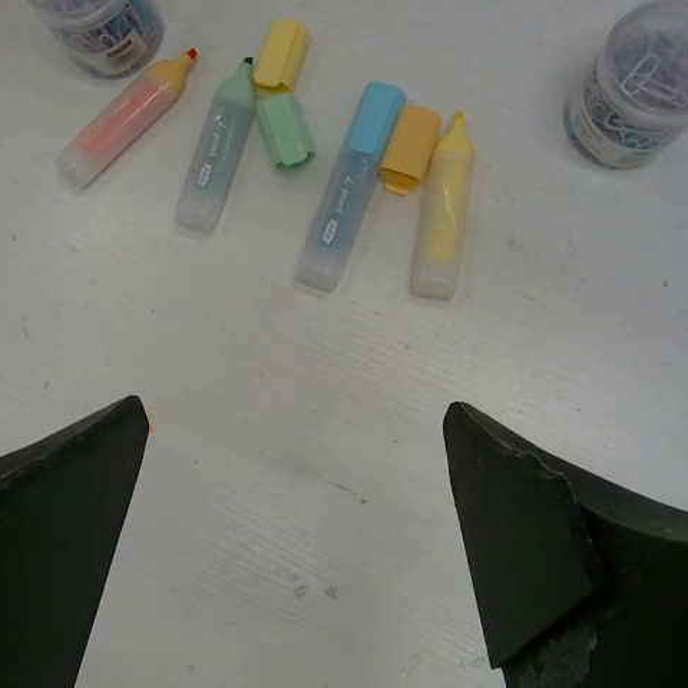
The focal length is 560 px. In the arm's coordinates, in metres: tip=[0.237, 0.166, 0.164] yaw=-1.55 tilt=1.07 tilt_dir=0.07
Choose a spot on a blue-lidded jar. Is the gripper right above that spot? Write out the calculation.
Blue-lidded jar: at (111, 36)
Going straight down, the gripper lands at: (331, 435)
Error right in the image ≈ -0.117 m
Error up in the image ≈ 0.211 m
Image right, in the arm's axes = (cos(yaw), sin(yaw)) = (cos(-1.55), sin(-1.55)) = (0.021, -1.000)
Image up, in the arm's axes = (-sin(yaw), cos(yaw)) = (1.000, 0.021)
Move = error right × image right + error up × image up = -0.117 × (0.021, -1.000) + 0.211 × (1.000, 0.021) = (0.209, 0.121) m
New position = tip + move = (0.237, 0.166) + (0.209, 0.121) = (0.446, 0.287) m
Distance to move = √(0.209² + 0.121²) = 0.241 m
Lined up (within 0.02 m)? 0.241 ≥ 0.02, so no
